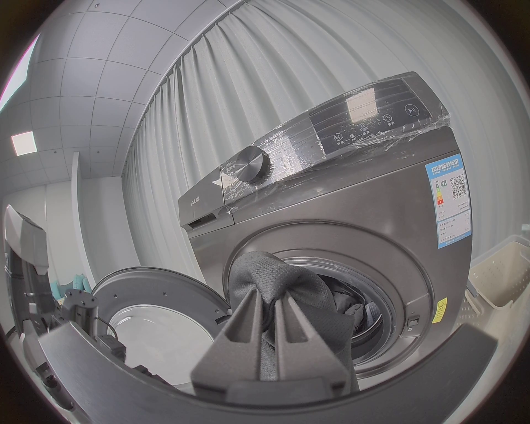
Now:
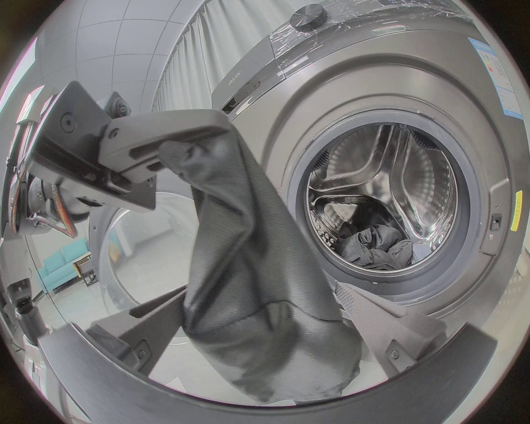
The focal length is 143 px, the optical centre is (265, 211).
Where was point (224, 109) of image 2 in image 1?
[190, 225]
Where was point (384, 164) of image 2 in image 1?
hidden
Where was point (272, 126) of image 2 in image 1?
[228, 255]
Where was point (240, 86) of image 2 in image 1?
[200, 215]
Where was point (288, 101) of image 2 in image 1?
[238, 242]
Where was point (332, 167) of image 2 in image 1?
hidden
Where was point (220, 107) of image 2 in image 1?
[186, 223]
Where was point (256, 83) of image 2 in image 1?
[212, 216]
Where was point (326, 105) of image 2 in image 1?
[266, 250]
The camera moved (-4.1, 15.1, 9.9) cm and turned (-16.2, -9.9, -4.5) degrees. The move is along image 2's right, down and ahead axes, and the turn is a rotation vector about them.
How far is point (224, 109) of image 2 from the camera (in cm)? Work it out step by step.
In image 1: (190, 225)
Lens distortion: too large to triangulate
Depth by eye: about 27.8 cm
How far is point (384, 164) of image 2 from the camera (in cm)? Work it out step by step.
In image 1: hidden, so can't triangulate
Depth by eye: about 33.0 cm
